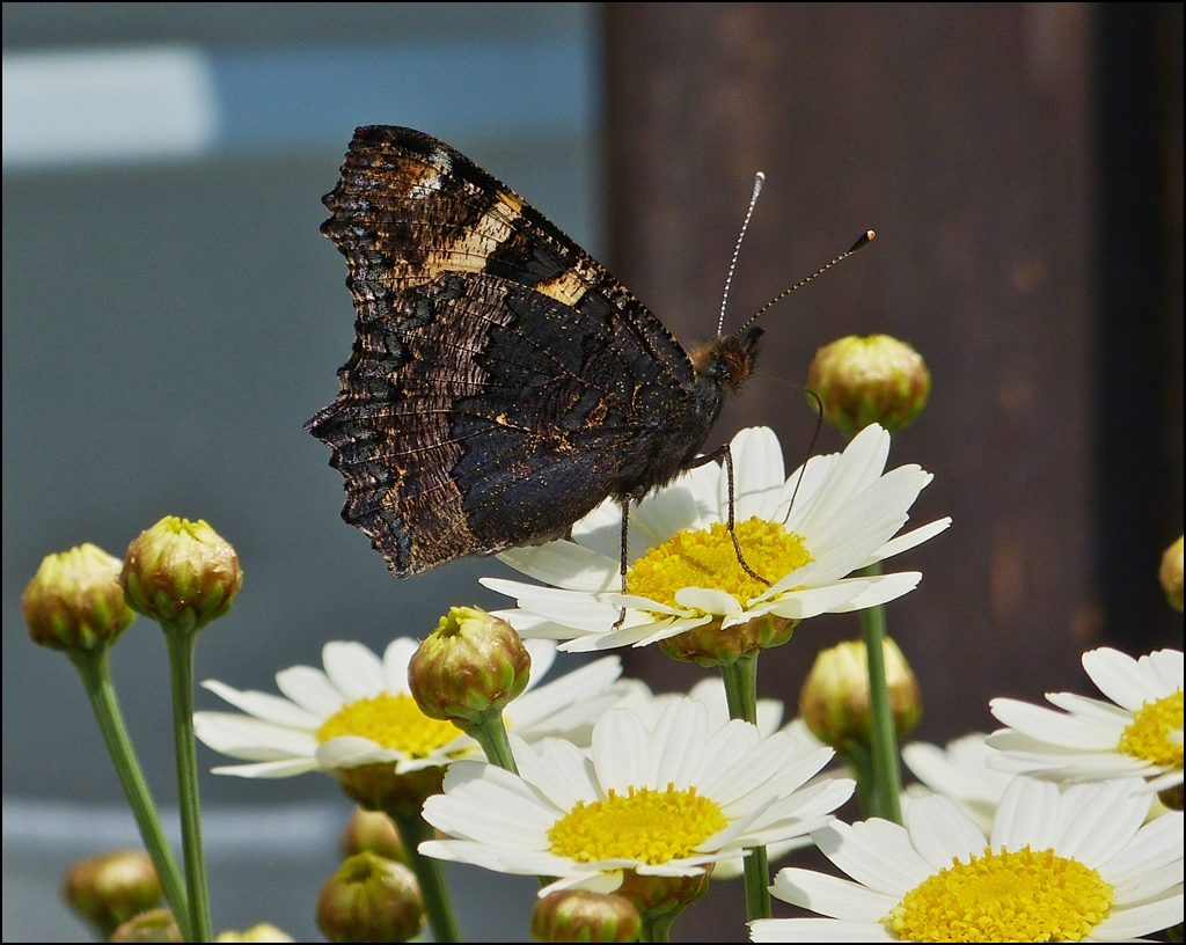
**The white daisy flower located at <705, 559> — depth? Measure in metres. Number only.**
0.12

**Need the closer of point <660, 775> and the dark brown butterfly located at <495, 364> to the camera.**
point <660, 775>

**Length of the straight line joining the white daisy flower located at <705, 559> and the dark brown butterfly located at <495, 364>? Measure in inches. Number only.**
1

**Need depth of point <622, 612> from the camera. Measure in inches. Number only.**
5

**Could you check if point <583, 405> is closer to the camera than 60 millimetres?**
no

